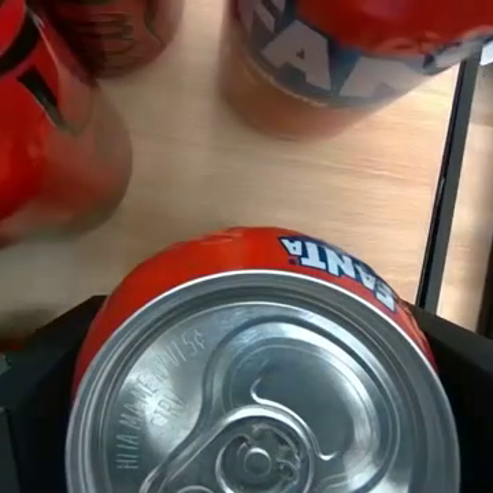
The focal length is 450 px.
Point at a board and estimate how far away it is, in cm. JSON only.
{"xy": [348, 178], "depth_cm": 18.8}
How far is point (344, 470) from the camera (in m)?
0.07
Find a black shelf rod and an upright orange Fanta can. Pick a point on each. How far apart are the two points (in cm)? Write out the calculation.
Black shelf rod: pixel (451, 180), depth ≈ 21.2 cm
Upright orange Fanta can: pixel (260, 397), depth ≈ 6.9 cm
Offset across the image ≈ 12.2 cm
Depth offset = 21.2 − 6.9 = 14.3 cm
Total distance = √(offset across the image² + depth offset²) = √(12.2² + 14.3²) = 18.8 cm
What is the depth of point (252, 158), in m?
0.19
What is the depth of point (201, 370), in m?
0.07
